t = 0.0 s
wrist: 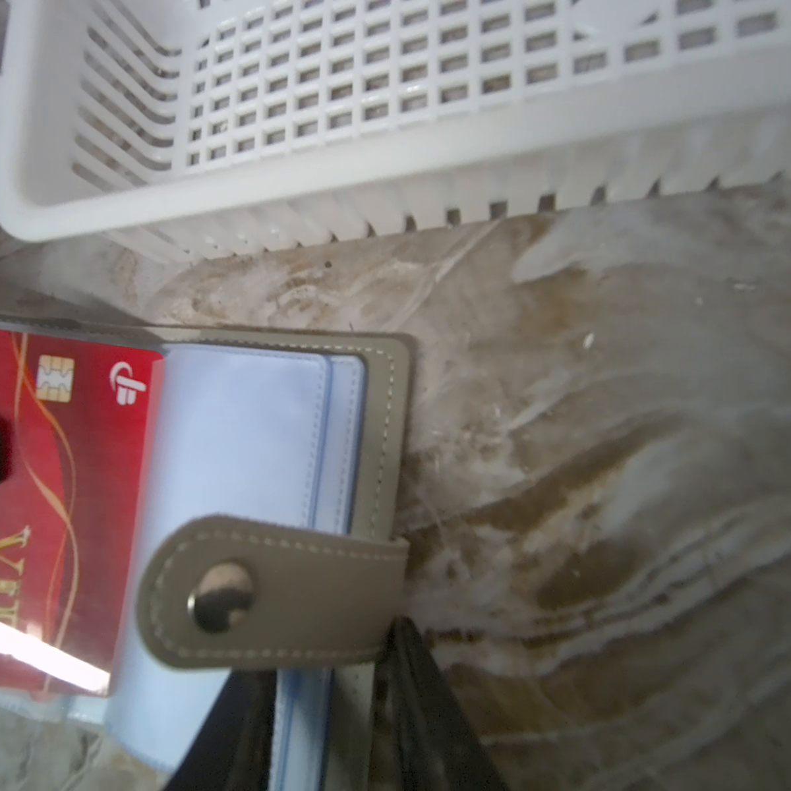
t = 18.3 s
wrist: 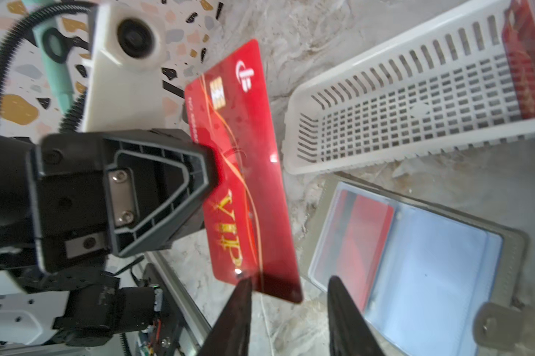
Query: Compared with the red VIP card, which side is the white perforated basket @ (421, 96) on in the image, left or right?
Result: Right.
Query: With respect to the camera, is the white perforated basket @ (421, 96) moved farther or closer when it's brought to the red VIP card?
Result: Closer.
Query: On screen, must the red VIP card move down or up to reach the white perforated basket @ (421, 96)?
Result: Up.
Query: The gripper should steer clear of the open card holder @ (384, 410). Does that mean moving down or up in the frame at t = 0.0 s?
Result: Down.
